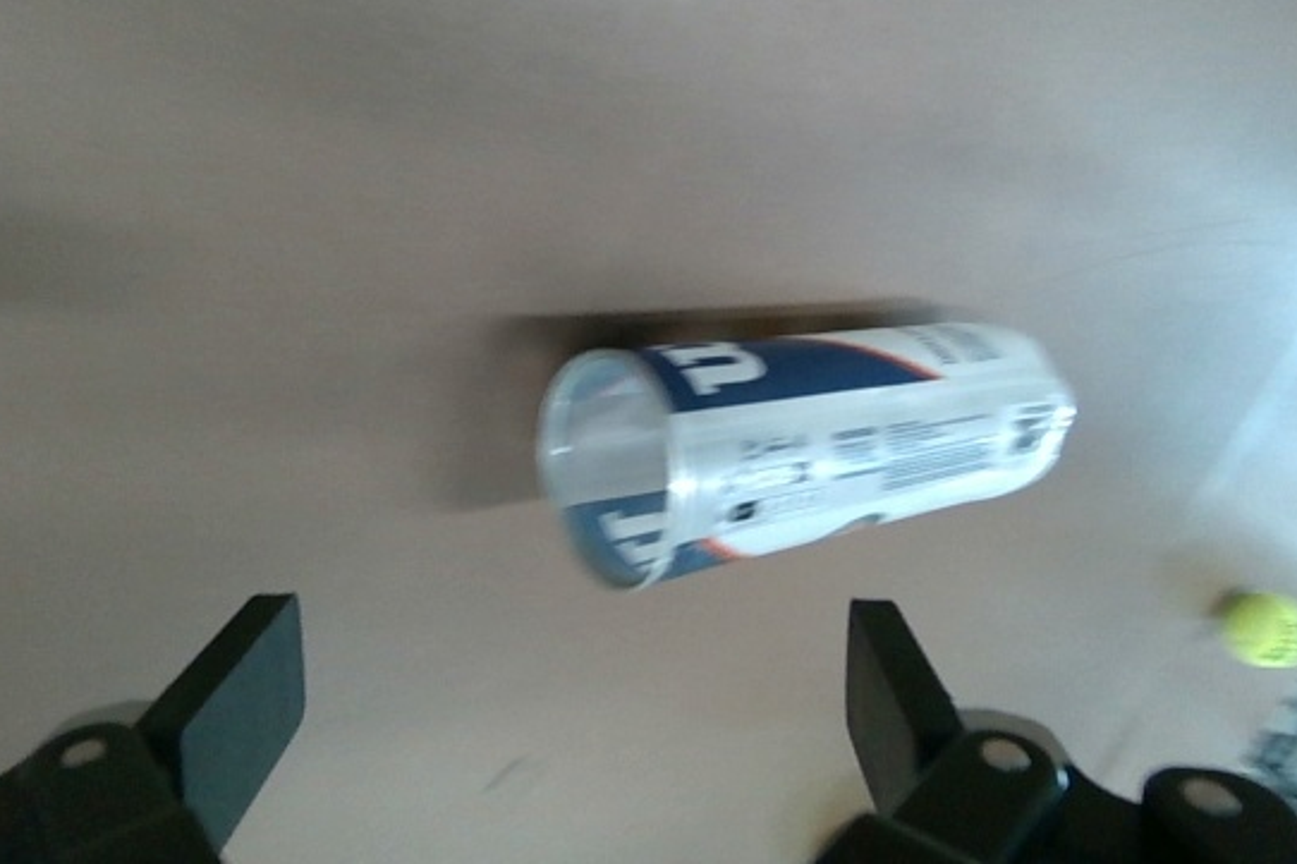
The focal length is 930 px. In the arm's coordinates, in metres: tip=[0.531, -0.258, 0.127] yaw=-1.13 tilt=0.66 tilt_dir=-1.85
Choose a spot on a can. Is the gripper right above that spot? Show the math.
Can: at (697, 455)
Going straight down, the gripper lands at: (354, 321)
Offset right in the picture ≈ 0.077 m
Offset up in the picture ≈ -0.039 m
Picture right, in the arm's axes = (cos(yaw), sin(yaw)) = (cos(-1.13), sin(-1.13)) = (0.427, -0.904)
Picture up, in the arm's axes = (-sin(yaw), cos(yaw)) = (0.904, 0.427)
Move = offset right · picture right + offset up · picture up = 0.077 · (0.427, -0.904) + (-0.039) · (0.904, 0.427) = (-0.002, -0.086) m
Target = tip + move = (0.531, -0.258) + (-0.002, -0.086) = (0.529, -0.344) m
Length of the move = √((-0.002)² + (-0.086)²) = 0.086 m
Lined up (within 0.02 m)? 0.086 ≥ 0.02, so no
